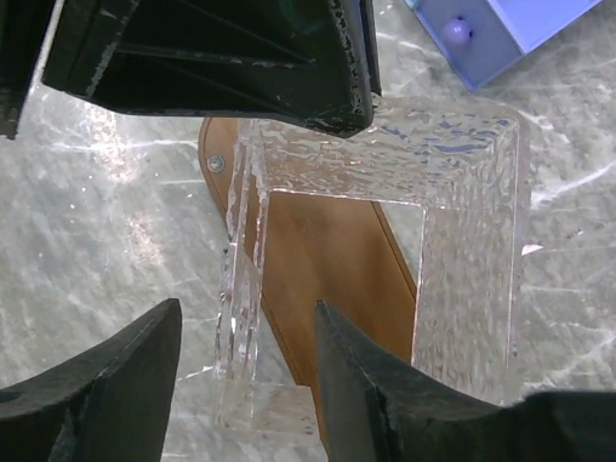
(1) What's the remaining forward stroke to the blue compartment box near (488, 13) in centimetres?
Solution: ~20.1 cm.
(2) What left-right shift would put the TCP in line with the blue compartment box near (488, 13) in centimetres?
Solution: Right 13.5 cm.
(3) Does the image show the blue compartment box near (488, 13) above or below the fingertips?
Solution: Above.
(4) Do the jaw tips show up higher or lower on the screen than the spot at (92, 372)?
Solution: Higher.
